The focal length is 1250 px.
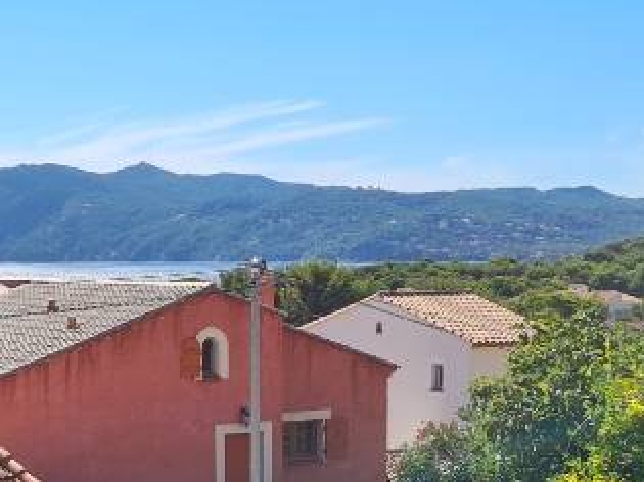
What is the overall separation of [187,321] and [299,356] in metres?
3.35

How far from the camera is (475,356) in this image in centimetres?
4181

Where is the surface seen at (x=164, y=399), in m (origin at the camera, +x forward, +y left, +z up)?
(26.58, 3.38, -3.40)

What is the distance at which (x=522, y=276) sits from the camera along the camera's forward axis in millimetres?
79871

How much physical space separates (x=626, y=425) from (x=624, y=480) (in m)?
0.38

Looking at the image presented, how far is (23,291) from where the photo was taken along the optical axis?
3482 centimetres

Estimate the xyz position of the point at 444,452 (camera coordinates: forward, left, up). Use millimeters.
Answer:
(28653, -2811, -4861)

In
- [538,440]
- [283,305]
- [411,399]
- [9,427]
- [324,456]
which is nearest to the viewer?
[538,440]

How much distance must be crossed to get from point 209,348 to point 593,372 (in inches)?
466

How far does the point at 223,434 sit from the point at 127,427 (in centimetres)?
251

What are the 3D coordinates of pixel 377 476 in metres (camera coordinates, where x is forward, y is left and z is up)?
(30.95, -1.38, -5.88)

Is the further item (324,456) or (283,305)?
(283,305)

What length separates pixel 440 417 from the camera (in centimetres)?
4246

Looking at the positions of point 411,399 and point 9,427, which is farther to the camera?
point 411,399

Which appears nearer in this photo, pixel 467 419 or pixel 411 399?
pixel 467 419

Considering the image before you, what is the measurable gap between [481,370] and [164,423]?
17598 mm

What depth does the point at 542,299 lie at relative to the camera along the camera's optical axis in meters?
58.4

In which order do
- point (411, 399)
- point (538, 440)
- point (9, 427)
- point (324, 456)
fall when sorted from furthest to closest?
point (411, 399) → point (324, 456) → point (9, 427) → point (538, 440)

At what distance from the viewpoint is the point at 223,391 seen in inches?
1089

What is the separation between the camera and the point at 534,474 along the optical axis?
19708 mm

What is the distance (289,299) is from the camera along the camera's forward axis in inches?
2451

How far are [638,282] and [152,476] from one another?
58.8m

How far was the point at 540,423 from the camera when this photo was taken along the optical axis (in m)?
20.7
